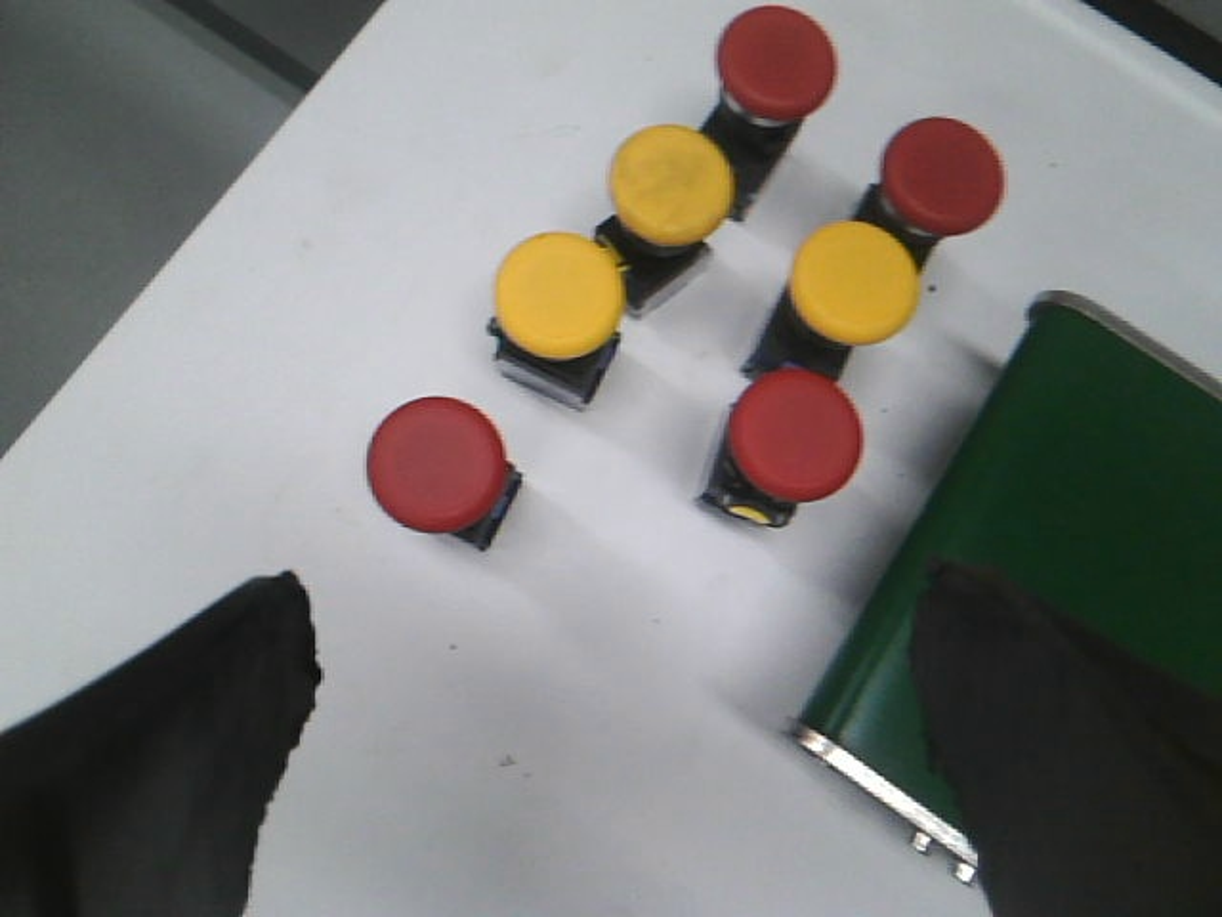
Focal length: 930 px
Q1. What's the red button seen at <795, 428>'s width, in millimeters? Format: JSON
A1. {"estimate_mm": 38}

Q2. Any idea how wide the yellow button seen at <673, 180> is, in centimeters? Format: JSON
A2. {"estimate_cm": 3.6}

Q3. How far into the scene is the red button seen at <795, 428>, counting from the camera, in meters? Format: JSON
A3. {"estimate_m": 0.263}

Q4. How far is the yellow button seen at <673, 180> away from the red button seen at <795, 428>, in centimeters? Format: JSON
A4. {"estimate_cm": 8.2}

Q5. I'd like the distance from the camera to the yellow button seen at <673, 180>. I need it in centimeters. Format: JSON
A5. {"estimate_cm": 27.8}

